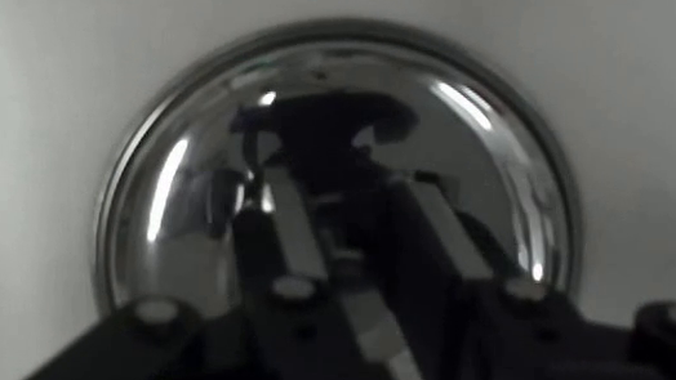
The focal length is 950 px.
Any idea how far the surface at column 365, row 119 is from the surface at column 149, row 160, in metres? ~0.042 metres
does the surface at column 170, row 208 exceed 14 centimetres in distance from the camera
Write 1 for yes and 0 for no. 1
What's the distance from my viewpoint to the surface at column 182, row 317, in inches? Close to 4.7 inches.
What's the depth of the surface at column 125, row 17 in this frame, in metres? The camera is 0.172 metres from the surface at column 125, row 17.
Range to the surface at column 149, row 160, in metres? 0.178 metres or so.
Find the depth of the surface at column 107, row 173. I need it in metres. The camera is 0.180 metres from the surface at column 107, row 173.
